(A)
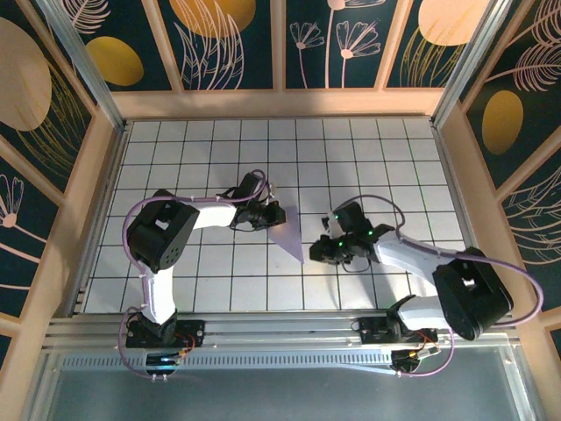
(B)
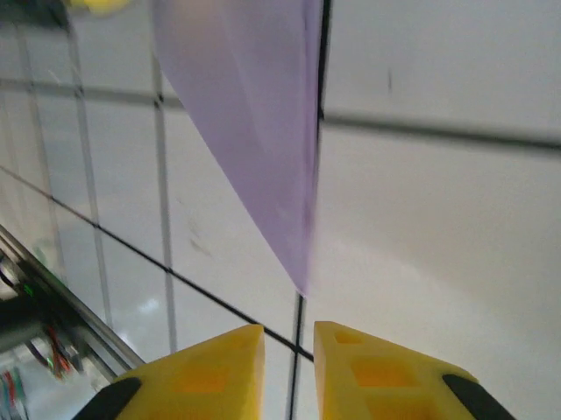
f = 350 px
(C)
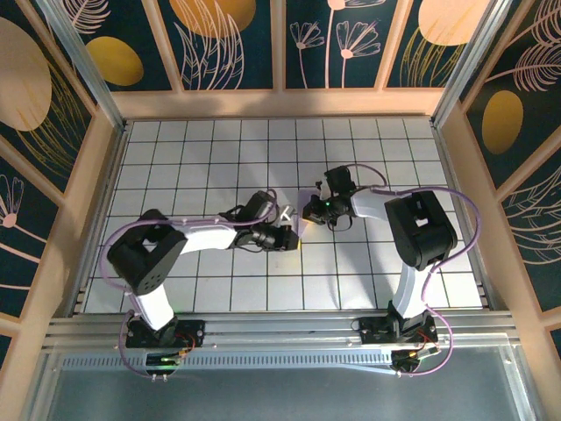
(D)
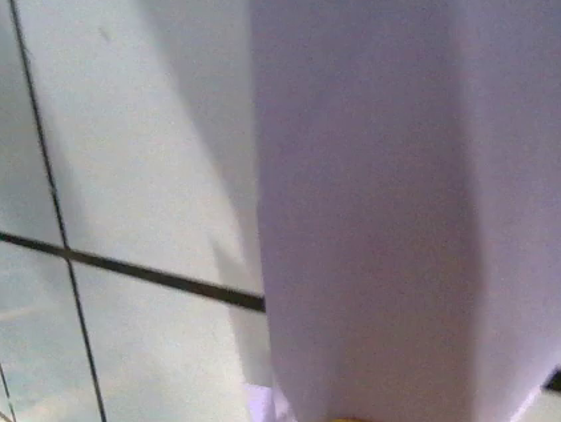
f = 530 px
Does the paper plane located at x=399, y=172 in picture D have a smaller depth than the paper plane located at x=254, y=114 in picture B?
Yes.

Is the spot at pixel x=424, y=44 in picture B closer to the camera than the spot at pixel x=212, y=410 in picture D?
Yes.

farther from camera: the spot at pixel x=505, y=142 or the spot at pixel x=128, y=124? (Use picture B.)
The spot at pixel x=128, y=124.

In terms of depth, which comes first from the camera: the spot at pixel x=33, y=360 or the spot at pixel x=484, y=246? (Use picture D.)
The spot at pixel x=484, y=246.

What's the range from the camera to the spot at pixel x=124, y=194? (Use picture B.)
About 0.229m.

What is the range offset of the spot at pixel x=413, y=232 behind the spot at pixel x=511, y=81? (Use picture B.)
About 0.025m.

